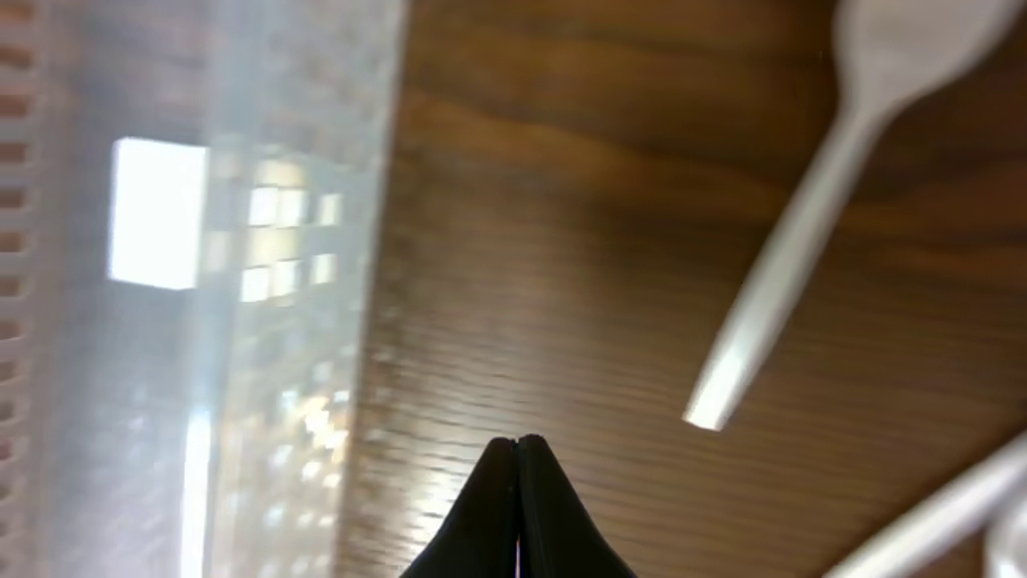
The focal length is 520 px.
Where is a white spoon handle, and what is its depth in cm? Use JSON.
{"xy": [772, 289], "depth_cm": 15.8}
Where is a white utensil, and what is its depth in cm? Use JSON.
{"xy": [953, 512], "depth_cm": 16.0}
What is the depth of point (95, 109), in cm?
16.5
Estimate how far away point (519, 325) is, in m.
0.165
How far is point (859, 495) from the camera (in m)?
0.163
